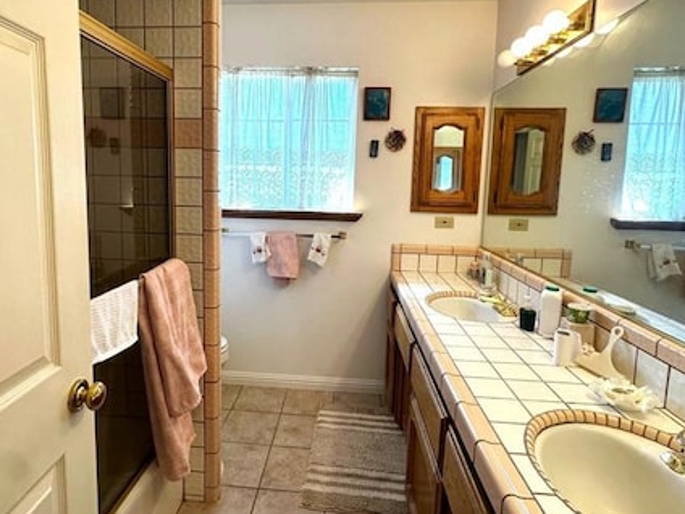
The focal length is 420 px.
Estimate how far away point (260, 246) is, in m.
2.53
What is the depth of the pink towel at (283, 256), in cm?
252.3
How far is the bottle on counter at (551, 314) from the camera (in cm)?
144.6
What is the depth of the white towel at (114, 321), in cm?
113.6
